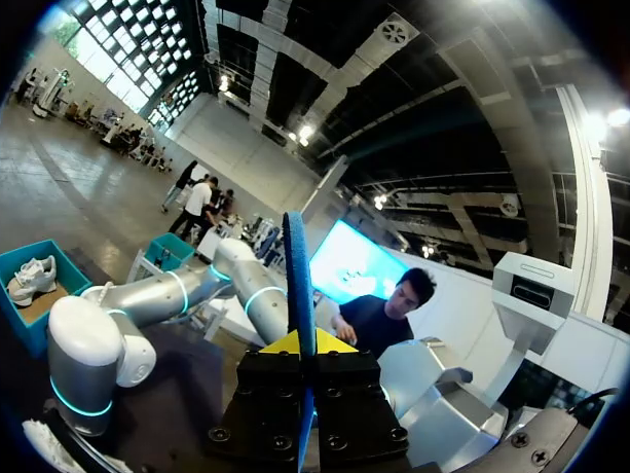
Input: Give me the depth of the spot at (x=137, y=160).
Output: 5.96 m.
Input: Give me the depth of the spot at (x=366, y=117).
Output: 4.60 m.
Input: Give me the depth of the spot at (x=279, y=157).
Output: 7.66 m.
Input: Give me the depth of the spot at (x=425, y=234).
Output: 6.73 m.
